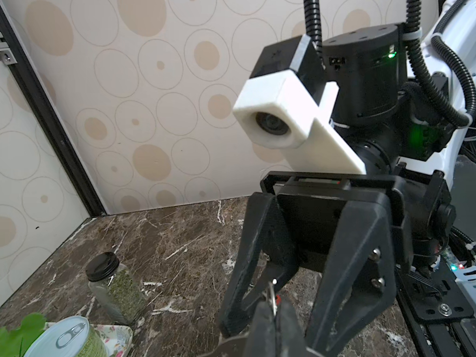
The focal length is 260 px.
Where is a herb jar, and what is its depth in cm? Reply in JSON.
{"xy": [114, 288], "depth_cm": 39.1}
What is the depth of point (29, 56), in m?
0.616
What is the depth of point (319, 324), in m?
0.121
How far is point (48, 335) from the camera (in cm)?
34.8
